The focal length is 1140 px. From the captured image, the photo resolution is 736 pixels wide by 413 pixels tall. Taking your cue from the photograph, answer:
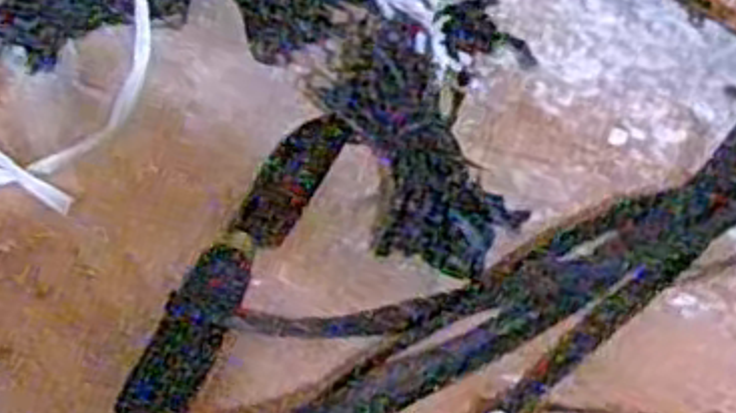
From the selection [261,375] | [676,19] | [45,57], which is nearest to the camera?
[261,375]

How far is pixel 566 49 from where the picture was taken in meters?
0.65

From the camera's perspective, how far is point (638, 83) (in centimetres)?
63.7

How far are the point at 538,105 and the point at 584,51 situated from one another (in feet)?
0.18

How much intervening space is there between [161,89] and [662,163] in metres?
0.26

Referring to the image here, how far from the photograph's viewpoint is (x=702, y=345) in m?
0.52

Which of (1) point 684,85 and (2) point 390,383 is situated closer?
(2) point 390,383

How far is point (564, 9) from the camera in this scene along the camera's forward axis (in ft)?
2.19

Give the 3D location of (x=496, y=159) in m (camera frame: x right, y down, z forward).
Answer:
(0.063, -0.023, 0.582)

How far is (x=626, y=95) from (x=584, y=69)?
0.090 feet

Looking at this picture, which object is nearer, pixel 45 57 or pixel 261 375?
pixel 261 375

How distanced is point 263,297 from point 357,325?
1.75 inches

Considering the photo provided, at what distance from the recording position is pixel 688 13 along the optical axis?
0.67 m

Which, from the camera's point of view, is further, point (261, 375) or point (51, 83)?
point (51, 83)

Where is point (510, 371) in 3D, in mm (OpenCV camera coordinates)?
(62, 73, 505)

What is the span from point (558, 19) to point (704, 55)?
0.08 metres

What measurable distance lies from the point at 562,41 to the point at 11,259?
32.3cm

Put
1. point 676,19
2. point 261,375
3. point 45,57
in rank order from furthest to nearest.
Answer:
1. point 676,19
2. point 45,57
3. point 261,375

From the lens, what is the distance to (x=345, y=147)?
0.57m

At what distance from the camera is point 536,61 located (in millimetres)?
638

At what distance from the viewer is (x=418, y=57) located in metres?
0.58

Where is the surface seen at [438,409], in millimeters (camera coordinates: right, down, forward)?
(30, 87, 488)

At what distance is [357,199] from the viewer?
556 millimetres
